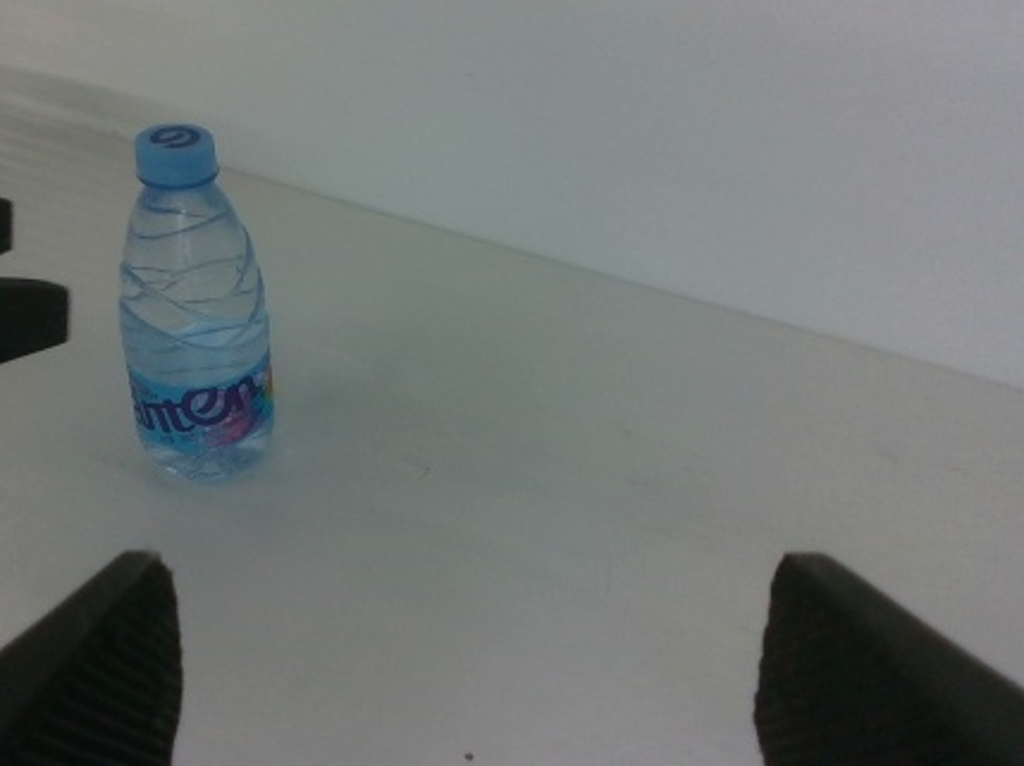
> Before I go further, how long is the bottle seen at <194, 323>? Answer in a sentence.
The span of the bottle seen at <194, 323> along its longest direction is 16 centimetres.
